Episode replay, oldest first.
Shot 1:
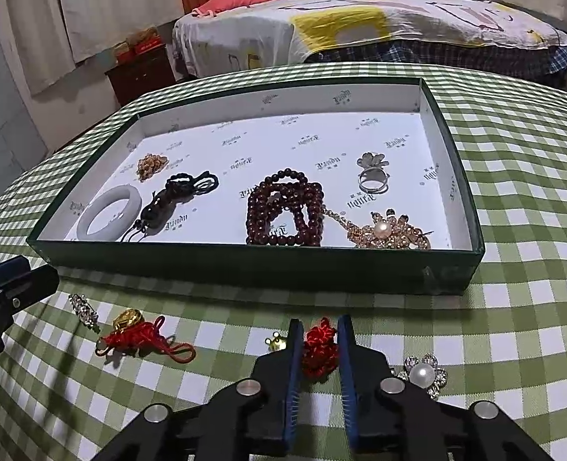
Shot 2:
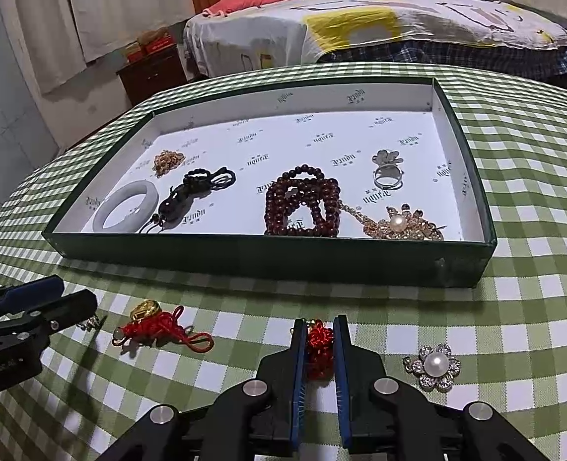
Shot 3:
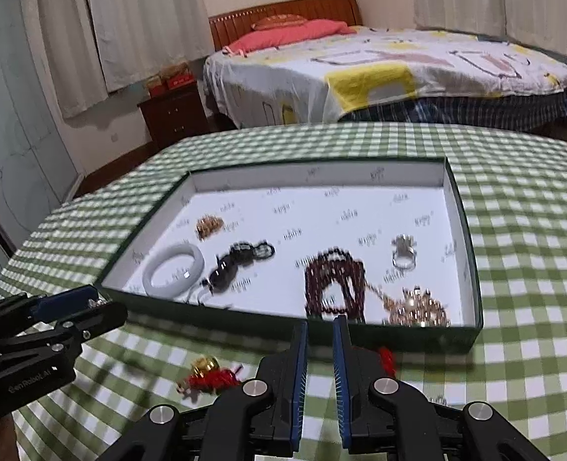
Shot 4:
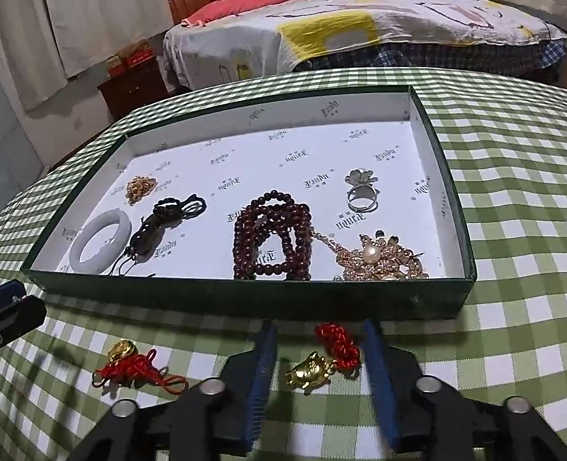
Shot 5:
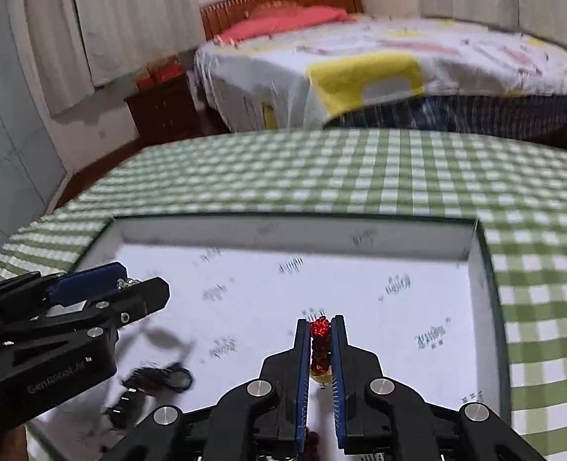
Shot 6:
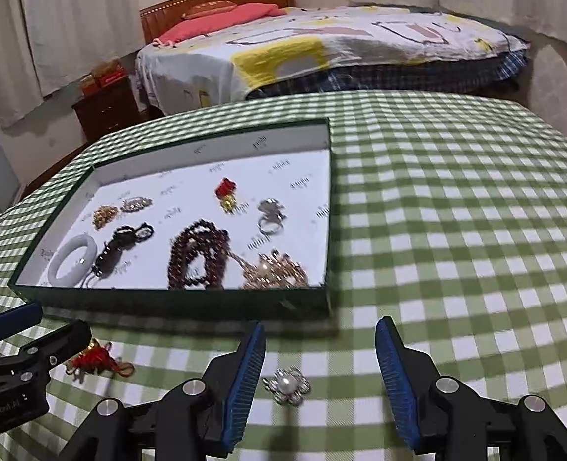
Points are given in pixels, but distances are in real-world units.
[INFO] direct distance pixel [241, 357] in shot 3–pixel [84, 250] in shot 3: 337 millimeters
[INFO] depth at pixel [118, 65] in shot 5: 1761 millimeters
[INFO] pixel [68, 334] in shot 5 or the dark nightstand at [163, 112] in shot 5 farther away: the dark nightstand at [163, 112] in shot 5
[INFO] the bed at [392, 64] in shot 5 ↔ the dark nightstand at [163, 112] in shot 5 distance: 1864 millimeters
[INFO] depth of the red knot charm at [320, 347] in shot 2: 118 millimeters
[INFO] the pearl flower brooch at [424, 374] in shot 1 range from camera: 102 millimeters
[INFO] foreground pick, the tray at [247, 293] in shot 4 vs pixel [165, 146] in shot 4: the tray at [247, 293] in shot 4
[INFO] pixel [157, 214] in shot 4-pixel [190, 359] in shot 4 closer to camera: pixel [190, 359] in shot 4
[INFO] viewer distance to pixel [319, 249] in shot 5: 218 millimeters
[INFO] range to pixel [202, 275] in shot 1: 160 millimeters
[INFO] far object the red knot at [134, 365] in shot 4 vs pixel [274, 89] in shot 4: pixel [274, 89] in shot 4
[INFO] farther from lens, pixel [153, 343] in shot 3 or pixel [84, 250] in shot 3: pixel [84, 250] in shot 3
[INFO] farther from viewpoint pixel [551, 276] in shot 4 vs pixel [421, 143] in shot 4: pixel [421, 143] in shot 4
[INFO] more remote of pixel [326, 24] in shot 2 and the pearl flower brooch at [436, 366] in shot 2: pixel [326, 24] in shot 2
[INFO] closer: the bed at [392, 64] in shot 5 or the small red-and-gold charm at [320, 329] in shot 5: the small red-and-gold charm
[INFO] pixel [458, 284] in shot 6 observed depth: 169 millimeters
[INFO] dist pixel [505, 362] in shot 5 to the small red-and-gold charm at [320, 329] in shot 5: 84 millimeters
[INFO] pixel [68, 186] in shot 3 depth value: 1970 millimeters
